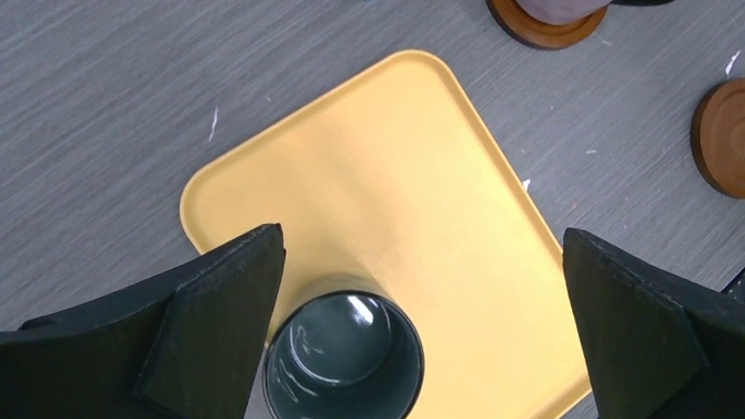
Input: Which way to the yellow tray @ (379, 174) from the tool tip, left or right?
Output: Left, judging by the image.
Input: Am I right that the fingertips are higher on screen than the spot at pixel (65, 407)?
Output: Yes.
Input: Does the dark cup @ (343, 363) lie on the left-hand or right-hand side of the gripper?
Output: Looks like left.
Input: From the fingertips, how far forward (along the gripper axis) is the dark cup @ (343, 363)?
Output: 35 millimeters from the fingertips.
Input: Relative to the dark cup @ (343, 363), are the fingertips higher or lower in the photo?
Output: The fingertips are higher in the photo.
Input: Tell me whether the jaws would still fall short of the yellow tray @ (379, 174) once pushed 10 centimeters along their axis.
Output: Yes
